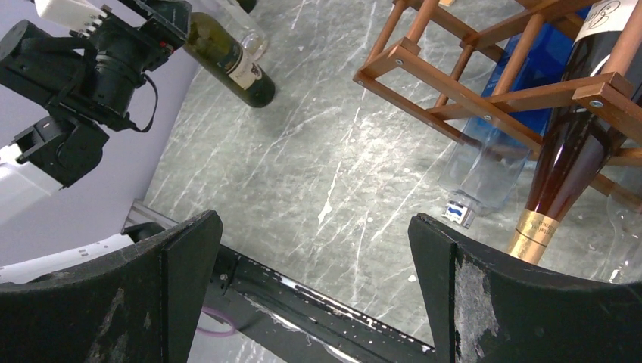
The gold foil gets reached by a sideways scan starting at the image centre if the scan goes which way, right or left?
A: right B: left
A
A crop window starts centred on the image; to move it farther from the gold foil, should it slide left or right?
A: left B: right
A
